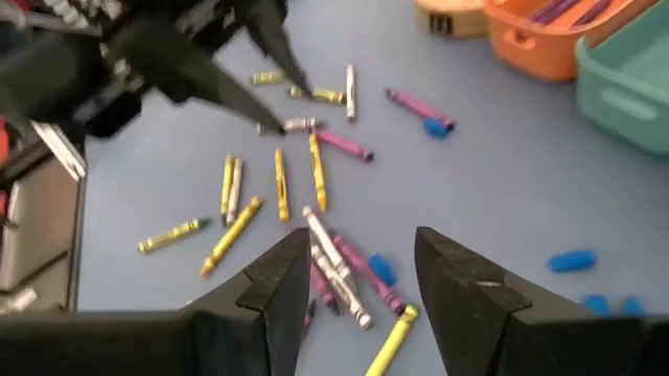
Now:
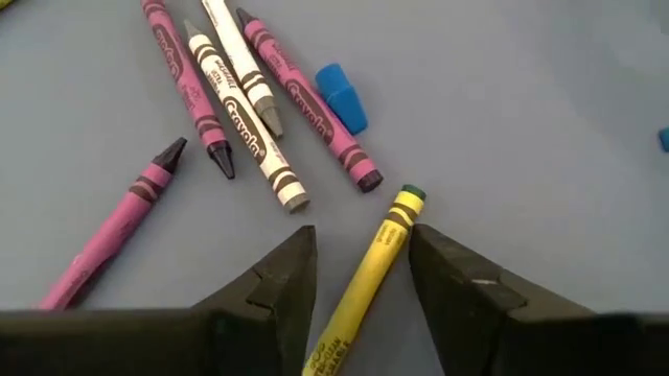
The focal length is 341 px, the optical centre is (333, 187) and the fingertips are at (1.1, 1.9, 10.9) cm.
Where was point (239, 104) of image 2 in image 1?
[337, 280]
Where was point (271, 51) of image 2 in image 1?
[346, 251]
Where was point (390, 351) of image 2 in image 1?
out of view
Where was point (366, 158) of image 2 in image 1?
[396, 298]
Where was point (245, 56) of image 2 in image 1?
[336, 256]
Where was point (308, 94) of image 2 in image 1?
[366, 270]
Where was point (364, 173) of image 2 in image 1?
[396, 306]
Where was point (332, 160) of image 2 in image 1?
[382, 301]
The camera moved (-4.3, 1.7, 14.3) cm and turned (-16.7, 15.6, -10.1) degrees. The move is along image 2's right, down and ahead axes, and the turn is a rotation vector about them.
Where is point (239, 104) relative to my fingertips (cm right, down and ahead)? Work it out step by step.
Same point in image 1: (337, 280)
Lens distortion: small
Without the rotation = (337, 280) rotated by (16.7, -15.6, 10.1) degrees = (236, 171)
Shift in y = 171 - 104 = 67 px
Pixels from centre = 171 - 187 = -16 px
Depth = (focal length * move down - pixels from centre * move ahead) / shift = (341 * 1.7 - (-16) * 14.3) / 67 = (579.7 - (-228.8)) / 67 = 808.5 / 67 = 12.1 cm
Right of the camera = (x - centre x) * depth / focal length = (239 - 333) * 12.1 / 341 = -3.3 cm
Down from the camera = (y - centre y) * depth / focal length = (104 - 187) * 12.1 / 341 = -2.9 cm
From the fingertips = (right, down, depth) - fingertips = (-3.3, -2.9, 12.1) - (1.1, 1.9, 10.9) = (-4.4, -4.8, 1.2) cm
Between the fingers? no
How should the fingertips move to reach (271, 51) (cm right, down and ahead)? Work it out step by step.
Same point in image 1: (346, 251)
Lens distortion: small
Without the rotation = (346, 251) rotated by (16.7, -15.6, 10.1) degrees = (249, 144)
Shift in y = 144 - 51 = 93 px
Pixels from centre = 144 - 187 = -43 px
Depth = (focal length * move down - pixels from centre * move ahead) / shift = (341 * 1.7 - (-43) * 14.3) / 93 = (579.7 - (-614.9)) / 93 = 1194.6 / 93 = 12.8 cm
Right of the camera = (x - centre x) * depth / focal length = (271 - 333) * 12.8 / 341 = -2.3 cm
Down from the camera = (y - centre y) * depth / focal length = (51 - 187) * 12.8 / 341 = -5.1 cm
From the fingertips = (right, down, depth) - fingertips = (-2.3, -5.1, 12.8) - (1.1, 1.9, 10.9) = (-3.4, -7.0, 1.9) cm
Between the fingers? no
